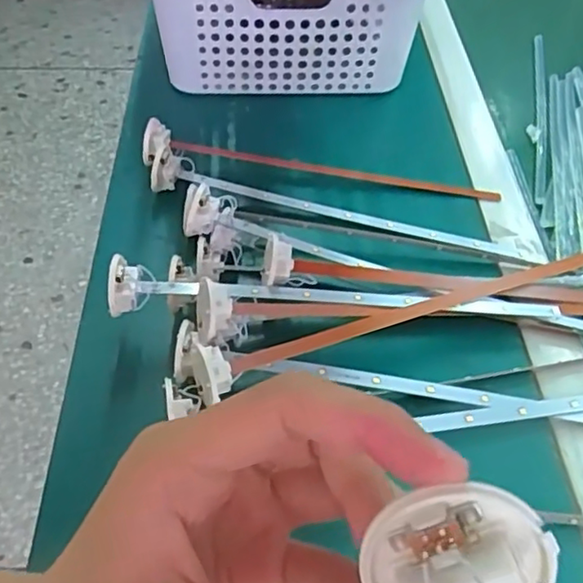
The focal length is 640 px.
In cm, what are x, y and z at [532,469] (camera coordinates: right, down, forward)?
(14.3, 10.5, 38.6)

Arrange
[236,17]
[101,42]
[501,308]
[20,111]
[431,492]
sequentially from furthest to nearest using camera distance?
[101,42], [20,111], [236,17], [501,308], [431,492]

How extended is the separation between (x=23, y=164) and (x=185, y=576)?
162.9 centimetres

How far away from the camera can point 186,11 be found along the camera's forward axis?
53.4 cm

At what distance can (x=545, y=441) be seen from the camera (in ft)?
1.283

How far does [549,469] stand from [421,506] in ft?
0.955

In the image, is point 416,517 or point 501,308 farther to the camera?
point 501,308

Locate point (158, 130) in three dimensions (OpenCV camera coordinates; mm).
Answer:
(-109, -132, 518)

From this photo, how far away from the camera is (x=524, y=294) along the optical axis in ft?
1.473

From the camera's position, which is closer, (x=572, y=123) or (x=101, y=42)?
(x=572, y=123)

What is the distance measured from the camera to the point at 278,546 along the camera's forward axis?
17.5cm

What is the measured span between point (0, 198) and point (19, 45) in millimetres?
686

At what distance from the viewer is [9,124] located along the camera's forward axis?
5.676ft

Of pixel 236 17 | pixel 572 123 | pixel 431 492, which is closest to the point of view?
pixel 431 492

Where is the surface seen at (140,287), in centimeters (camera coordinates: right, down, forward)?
(-9.4, -0.2, 39.3)

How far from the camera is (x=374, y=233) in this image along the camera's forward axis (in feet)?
1.591

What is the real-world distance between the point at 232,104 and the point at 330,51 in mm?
105

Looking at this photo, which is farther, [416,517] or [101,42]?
[101,42]

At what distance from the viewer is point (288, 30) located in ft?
1.799

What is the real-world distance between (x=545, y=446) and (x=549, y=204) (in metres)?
0.225

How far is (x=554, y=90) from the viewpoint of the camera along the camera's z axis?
63.1cm

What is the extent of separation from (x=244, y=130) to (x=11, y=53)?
5.337ft

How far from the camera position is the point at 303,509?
175 millimetres
